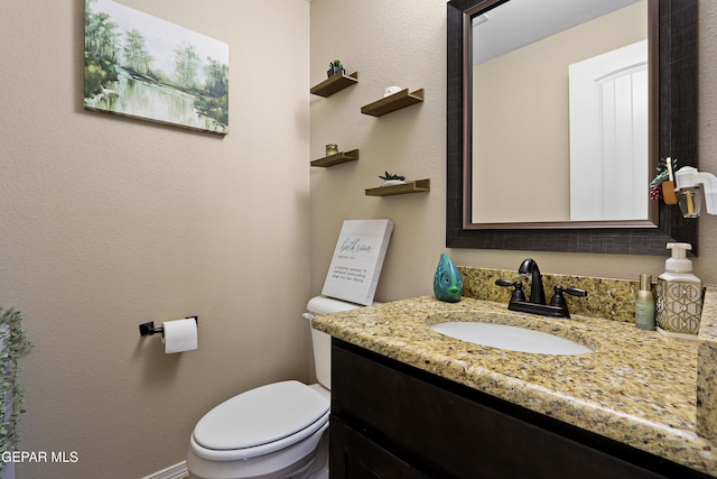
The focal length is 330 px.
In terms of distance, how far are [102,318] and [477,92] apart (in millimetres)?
1670

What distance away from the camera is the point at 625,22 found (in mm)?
883

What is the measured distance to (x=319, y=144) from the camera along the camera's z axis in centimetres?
189

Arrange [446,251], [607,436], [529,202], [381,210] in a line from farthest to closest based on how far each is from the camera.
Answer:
[381,210], [446,251], [529,202], [607,436]

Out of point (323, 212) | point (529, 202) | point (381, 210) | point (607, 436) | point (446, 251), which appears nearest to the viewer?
point (607, 436)

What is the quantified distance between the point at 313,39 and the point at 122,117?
3.66ft

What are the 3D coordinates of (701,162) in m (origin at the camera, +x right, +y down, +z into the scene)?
(0.80, -0.18, 0.78)

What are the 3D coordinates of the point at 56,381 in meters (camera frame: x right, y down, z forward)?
(-1.12, 0.53, 1.24)

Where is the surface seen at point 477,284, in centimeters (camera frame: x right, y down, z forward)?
(41, 15, 115)

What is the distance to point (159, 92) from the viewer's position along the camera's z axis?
143 centimetres

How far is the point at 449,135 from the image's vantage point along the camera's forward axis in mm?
1242

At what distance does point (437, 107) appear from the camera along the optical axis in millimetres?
1299

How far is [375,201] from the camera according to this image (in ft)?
5.17

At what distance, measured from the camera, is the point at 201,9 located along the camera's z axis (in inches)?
61.0

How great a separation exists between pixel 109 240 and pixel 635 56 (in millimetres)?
1845

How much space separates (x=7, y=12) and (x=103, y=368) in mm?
1324

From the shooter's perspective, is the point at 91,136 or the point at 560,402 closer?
the point at 560,402

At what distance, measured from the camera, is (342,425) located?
83cm

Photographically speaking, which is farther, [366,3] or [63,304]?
[366,3]

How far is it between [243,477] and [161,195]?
114cm

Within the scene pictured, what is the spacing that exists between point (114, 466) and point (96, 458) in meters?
0.08

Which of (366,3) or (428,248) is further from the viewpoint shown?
(366,3)

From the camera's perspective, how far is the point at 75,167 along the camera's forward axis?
4.18 feet
